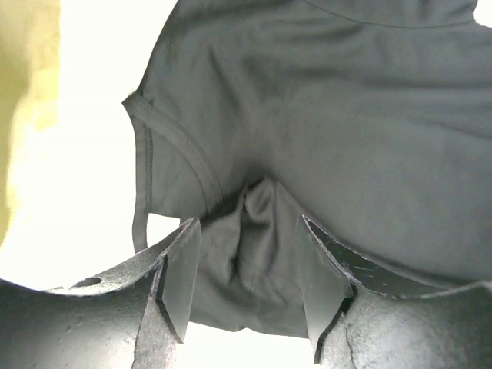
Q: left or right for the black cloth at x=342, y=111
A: right
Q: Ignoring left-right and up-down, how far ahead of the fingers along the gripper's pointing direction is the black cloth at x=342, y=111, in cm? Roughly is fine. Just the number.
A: 12
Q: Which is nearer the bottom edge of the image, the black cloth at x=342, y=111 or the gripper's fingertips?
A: the gripper's fingertips
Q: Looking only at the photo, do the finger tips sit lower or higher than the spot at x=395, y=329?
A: higher
